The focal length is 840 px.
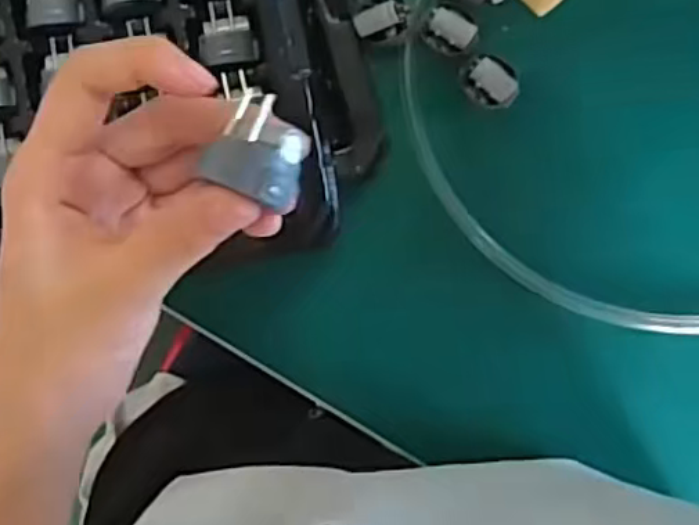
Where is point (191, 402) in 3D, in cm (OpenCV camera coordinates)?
(-10.1, 8.6, 54.3)

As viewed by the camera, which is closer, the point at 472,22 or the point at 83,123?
the point at 83,123

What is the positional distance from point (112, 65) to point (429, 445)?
28.3cm

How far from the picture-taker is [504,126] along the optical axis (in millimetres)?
435

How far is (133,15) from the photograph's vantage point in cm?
35.2

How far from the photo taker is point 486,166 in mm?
437

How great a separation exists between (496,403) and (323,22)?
0.671ft

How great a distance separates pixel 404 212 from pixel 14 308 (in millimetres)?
232

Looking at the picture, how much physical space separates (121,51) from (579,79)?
0.904ft

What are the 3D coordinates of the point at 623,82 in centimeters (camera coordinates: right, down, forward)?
(13.2, -9.0, 42.9)

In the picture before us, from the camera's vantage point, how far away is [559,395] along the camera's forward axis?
44.3 centimetres

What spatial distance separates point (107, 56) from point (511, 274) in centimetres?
26.7

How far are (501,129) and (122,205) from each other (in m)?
0.232

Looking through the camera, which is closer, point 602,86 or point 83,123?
point 83,123

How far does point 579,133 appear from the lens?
43.6cm

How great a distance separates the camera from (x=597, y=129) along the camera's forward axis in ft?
1.429

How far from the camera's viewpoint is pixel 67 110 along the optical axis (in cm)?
22.7

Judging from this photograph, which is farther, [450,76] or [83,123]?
[450,76]

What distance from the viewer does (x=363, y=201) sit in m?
0.435

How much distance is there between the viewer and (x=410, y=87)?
424mm

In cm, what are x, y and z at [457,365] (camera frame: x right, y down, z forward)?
(5.1, 4.8, 44.4)
